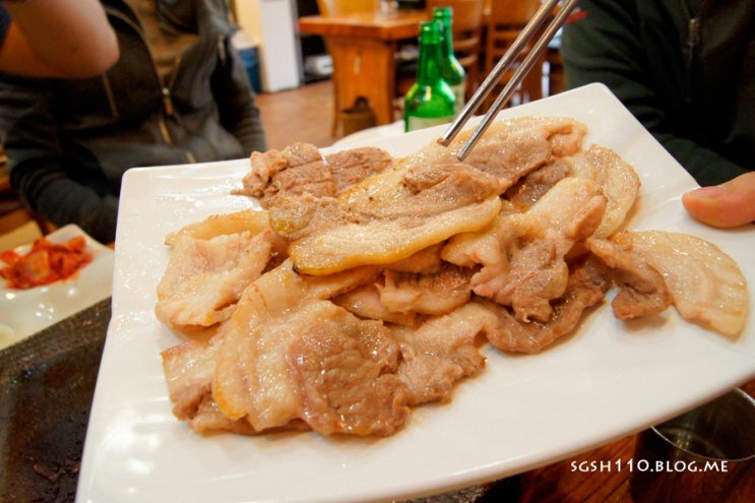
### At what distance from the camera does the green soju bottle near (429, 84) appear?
About 1.01 metres.

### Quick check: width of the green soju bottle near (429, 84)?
About 0.06 metres.

